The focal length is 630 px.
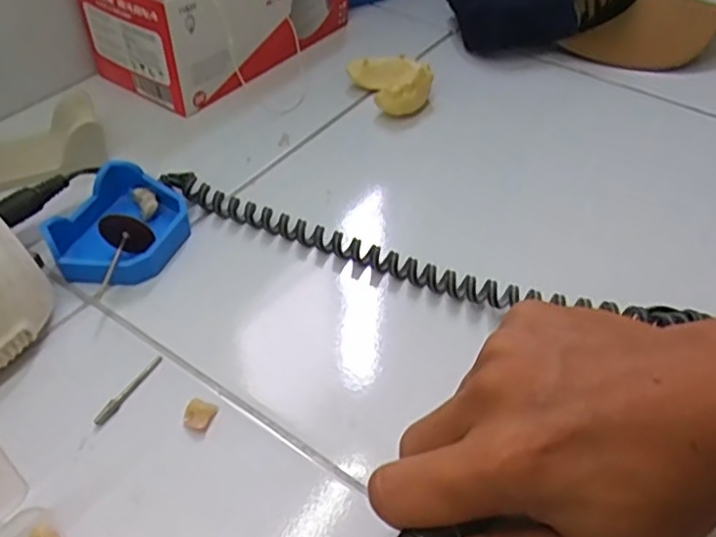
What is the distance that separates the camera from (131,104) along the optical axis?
48.9 cm

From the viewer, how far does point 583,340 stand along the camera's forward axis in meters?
0.24

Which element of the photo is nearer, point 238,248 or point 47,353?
point 47,353

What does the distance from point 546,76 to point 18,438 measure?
46.4cm

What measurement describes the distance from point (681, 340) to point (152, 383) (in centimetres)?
23.4

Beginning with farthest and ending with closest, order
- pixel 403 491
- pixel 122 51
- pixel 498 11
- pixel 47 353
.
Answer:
pixel 498 11 > pixel 122 51 > pixel 47 353 > pixel 403 491

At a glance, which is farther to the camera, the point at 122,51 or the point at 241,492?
the point at 122,51

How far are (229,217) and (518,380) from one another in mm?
225

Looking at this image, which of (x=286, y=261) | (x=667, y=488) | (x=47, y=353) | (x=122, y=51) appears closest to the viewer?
(x=667, y=488)

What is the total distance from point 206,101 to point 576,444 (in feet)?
1.21

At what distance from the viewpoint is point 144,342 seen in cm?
32.6

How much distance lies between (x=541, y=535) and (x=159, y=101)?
1.305ft

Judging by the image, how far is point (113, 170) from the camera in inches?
15.11

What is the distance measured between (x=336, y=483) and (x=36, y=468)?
5.14 inches

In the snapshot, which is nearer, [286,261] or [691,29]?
[286,261]

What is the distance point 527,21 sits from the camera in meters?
0.53

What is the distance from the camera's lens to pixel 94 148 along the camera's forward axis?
0.41 metres

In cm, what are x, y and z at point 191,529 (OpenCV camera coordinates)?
(-6.9, 10.7, 26.0)

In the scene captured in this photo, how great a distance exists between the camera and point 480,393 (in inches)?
8.83

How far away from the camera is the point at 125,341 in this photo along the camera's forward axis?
0.33 m

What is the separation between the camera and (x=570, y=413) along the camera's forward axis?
0.21 m

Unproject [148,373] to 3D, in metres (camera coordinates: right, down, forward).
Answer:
(-0.103, 0.052, 0.311)

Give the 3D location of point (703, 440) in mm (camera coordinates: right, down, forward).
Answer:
(114, 56, 208)
